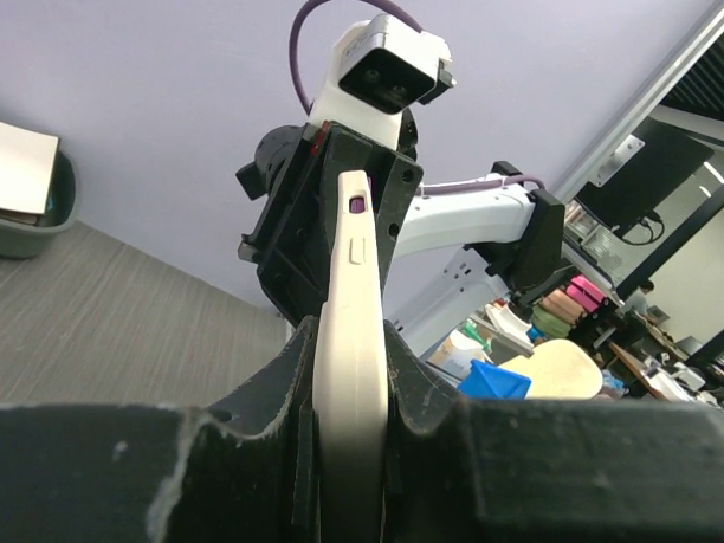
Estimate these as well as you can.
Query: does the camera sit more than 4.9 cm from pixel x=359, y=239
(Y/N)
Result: Y
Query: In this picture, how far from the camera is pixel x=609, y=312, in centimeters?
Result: Its depth is about 428.8 cm.
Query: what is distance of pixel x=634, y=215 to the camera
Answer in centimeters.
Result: I'd say 87.0 cm.
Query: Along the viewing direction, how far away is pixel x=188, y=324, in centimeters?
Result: Maybe 67.1 cm.
